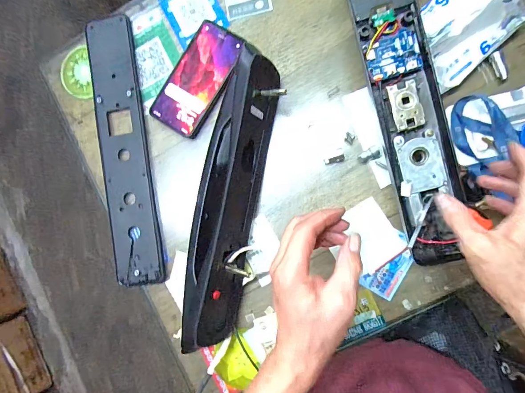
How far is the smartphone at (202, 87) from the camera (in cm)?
47.6
